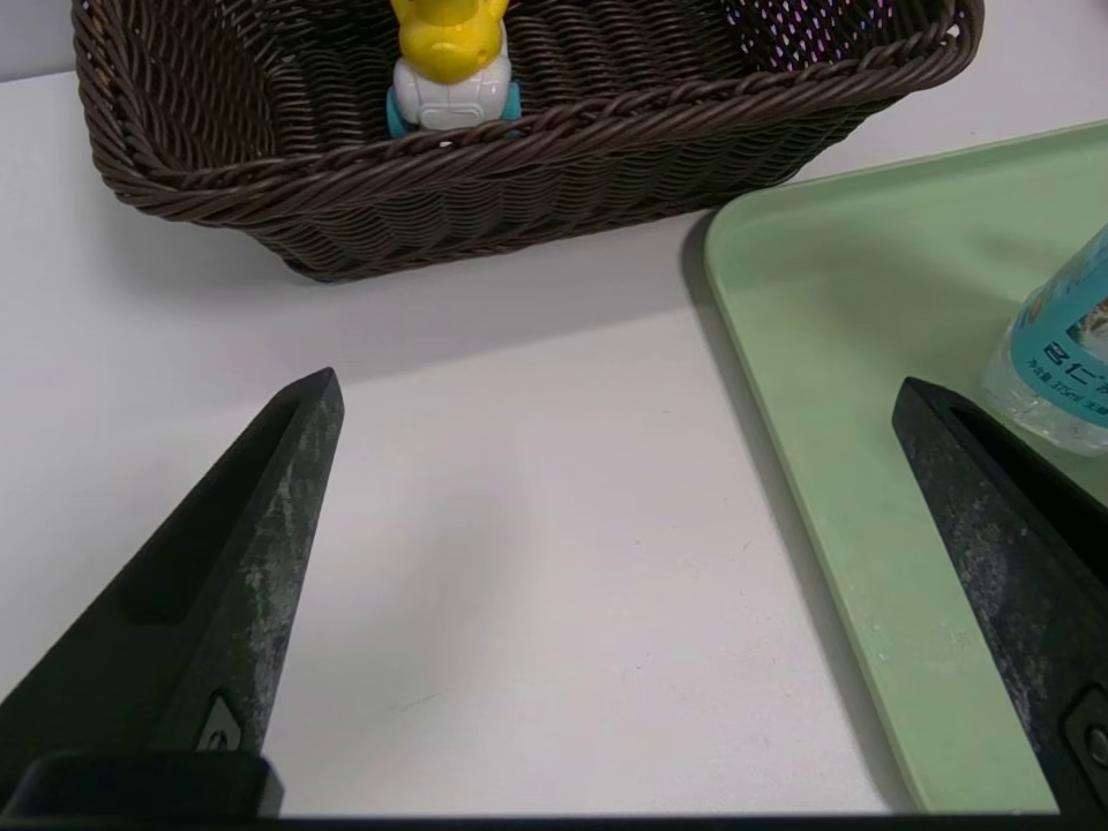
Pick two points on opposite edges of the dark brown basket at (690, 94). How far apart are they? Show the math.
Real size ≈ 26.5 cm
Opposite edges: (91, 140), (837, 140)
Size in the image = 837 − 91 = 746 px
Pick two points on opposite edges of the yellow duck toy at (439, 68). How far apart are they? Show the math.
Real size ≈ 4.8 cm
Opposite edges: (395, 68), (510, 68)
Size in the image = 510 − 395 = 115 px
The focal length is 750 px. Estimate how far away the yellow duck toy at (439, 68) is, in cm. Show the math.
Distance from the camera = focal length × real size ÷ size in the image = 750 × 4.8 ÷ 115 = 31.3 cm
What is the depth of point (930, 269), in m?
0.32
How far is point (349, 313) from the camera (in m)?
0.32
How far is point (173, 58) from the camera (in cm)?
27.5
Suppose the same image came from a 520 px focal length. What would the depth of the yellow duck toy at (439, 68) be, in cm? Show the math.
Distance from the camera = focal length × real size ÷ size in the image = 520 × 4.8 ÷ 115 = 21.7 cm
